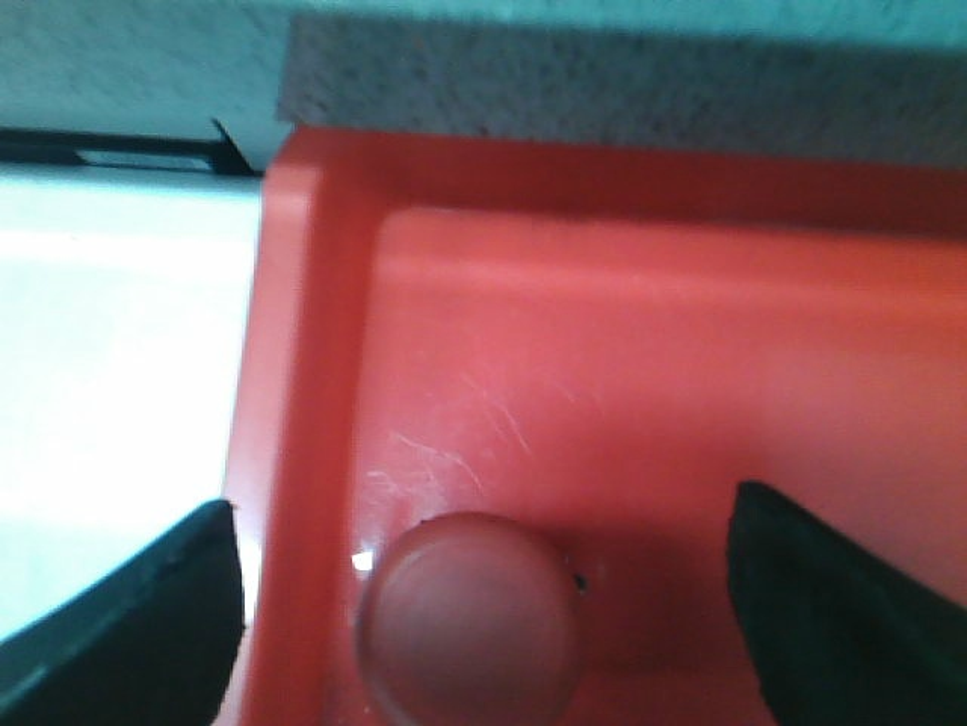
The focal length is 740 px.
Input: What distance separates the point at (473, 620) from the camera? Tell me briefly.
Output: The point at (473, 620) sits 12.0 cm from the camera.
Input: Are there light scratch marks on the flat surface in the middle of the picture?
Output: Yes, there are.
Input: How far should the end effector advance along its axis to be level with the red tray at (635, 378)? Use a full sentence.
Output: In the gripper's forward direction, the gap from the tips to the red tray at (635, 378) measures 9.3 cm.
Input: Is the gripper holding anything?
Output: No, the gripper's fingers are open and don't appear to be holding anything.
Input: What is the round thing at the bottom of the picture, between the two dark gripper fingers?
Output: A smooth, round red object
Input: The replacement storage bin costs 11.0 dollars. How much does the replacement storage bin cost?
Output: The replacement storage bin costs 11.0 dollars.
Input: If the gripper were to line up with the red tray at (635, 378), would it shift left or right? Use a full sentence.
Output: To reach the red tray at (635, 378), the hand has to go right.
